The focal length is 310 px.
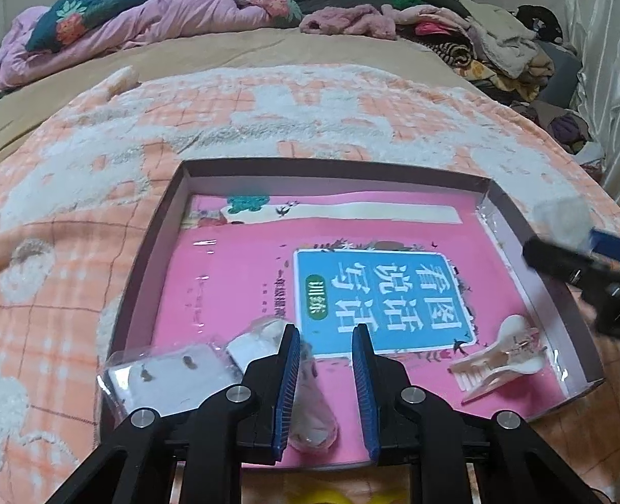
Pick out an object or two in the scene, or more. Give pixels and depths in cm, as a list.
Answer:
- shallow box (156,236): 20.0 cm

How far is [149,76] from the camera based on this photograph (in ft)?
1.95

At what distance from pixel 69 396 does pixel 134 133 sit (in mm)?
341

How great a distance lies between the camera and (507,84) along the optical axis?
1251 mm

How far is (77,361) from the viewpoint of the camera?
0.511 feet

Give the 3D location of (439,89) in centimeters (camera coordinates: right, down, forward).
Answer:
(30.2, -39.1, 63.2)

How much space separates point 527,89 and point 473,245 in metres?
1.70

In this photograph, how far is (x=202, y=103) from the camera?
42.9cm

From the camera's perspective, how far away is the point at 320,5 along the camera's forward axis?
4.624 feet

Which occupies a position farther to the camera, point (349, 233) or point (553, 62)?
point (553, 62)

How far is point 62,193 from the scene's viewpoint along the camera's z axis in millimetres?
266

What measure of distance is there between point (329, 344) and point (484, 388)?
0.324 ft

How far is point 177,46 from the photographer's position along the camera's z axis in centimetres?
85.4

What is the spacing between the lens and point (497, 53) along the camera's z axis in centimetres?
114.8

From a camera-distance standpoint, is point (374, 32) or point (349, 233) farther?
point (374, 32)

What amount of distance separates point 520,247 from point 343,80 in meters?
0.49

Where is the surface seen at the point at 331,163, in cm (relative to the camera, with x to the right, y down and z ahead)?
(1.8, -7.7, 26.8)

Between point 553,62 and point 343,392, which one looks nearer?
point 343,392
